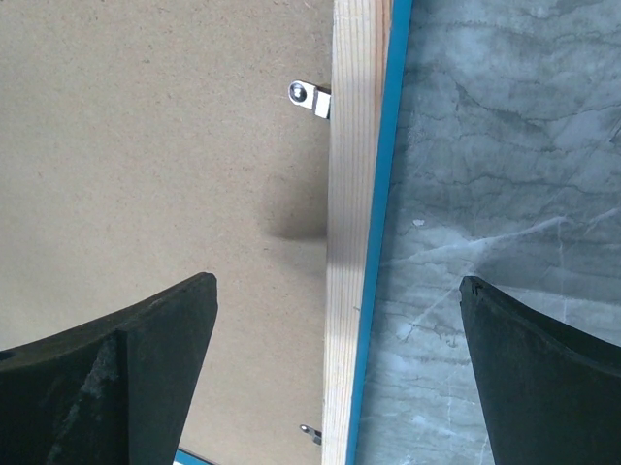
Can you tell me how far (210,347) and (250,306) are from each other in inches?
2.05

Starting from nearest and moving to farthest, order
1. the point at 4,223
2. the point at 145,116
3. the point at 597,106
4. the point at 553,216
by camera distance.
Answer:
the point at 597,106 → the point at 553,216 → the point at 145,116 → the point at 4,223

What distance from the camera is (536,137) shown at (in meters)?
0.115

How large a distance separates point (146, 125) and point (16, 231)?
14.2cm

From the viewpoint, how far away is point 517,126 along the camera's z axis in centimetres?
11.6

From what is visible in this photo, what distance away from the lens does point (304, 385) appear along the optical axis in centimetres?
22.3

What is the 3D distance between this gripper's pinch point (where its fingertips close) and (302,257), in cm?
2.7

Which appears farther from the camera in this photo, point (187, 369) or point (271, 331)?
point (271, 331)

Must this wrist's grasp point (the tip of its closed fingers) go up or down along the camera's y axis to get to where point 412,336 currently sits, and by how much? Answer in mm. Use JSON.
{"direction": "down", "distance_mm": 28}

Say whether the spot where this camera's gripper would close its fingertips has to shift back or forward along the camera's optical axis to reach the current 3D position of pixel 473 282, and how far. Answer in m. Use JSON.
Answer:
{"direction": "back", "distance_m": 0.019}

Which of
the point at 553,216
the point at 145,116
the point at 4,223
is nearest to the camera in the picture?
the point at 553,216

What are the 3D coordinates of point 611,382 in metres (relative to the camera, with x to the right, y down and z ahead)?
(0.045, 0.022, 0.058)

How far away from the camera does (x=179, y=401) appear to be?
12.3 cm

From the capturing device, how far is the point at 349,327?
173mm

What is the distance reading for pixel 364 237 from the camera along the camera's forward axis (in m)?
0.145

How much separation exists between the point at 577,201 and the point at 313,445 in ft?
0.687

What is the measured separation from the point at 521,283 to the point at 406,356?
0.068m

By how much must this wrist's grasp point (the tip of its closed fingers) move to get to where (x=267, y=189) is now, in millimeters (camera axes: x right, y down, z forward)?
(-25, -34, 10)

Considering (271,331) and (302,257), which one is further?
(271,331)

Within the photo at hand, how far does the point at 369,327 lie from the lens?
0.182 m

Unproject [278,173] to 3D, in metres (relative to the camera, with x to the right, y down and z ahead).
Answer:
(-0.011, -0.021, 0.153)

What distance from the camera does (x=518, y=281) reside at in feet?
0.471

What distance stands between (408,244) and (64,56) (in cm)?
14.6

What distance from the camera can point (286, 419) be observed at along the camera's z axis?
0.821 feet

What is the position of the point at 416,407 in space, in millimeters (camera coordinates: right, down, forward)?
(54, 88, 208)

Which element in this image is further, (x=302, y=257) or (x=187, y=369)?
(x=302, y=257)

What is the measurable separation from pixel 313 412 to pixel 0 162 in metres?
0.205
